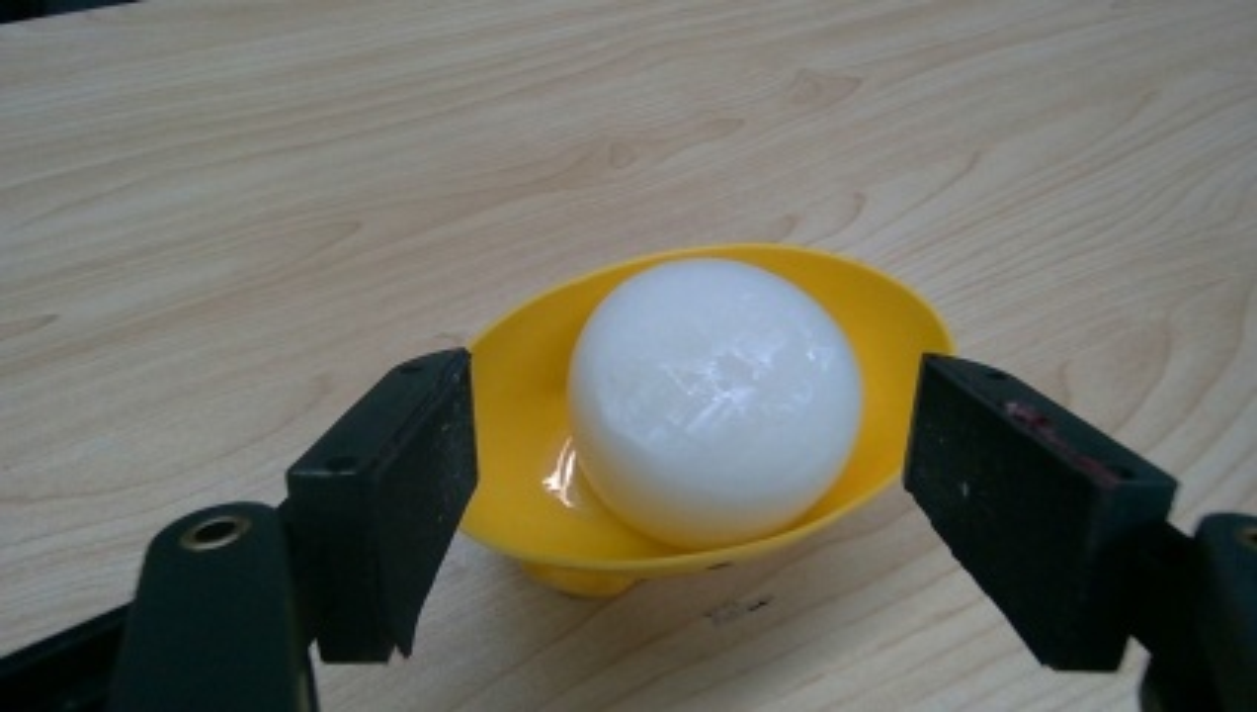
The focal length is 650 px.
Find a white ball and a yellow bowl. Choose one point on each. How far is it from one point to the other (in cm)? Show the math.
White ball: at (715, 399), depth ≈ 13.3 cm
Yellow bowl: at (535, 393), depth ≈ 16.1 cm
Offset across the image ≈ 4.1 cm
Depth offset = 16.1 − 13.3 = 2.8 cm
Total distance = √(offset across the image² + depth offset²) = √(4.1² + 2.8²) = 5.0 cm
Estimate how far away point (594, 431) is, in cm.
13.6
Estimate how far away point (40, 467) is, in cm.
18.2
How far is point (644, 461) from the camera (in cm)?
13.0
